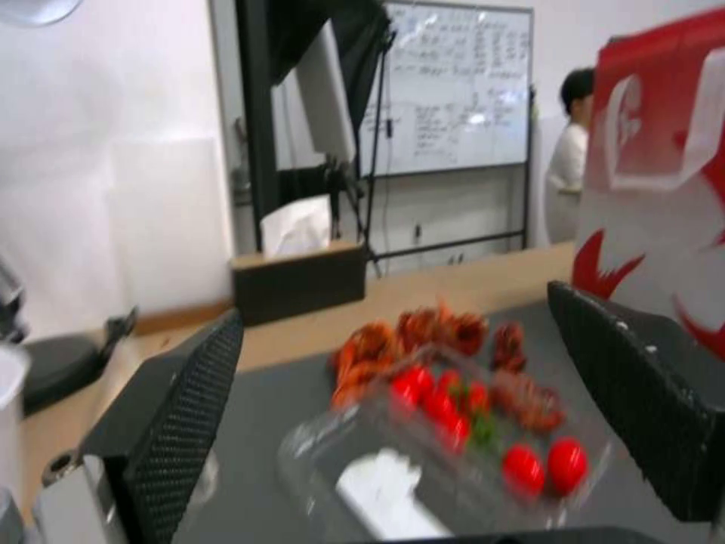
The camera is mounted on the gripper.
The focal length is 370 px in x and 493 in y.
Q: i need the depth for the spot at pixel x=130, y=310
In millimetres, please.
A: 602mm.
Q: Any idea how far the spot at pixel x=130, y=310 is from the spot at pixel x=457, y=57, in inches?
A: 99.9in.
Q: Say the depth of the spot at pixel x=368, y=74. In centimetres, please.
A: 133.6cm.
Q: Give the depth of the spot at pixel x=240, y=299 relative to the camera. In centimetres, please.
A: 57.0cm.
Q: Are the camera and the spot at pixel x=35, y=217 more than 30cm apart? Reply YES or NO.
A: YES.
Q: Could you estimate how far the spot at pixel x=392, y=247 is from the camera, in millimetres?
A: 2904mm.
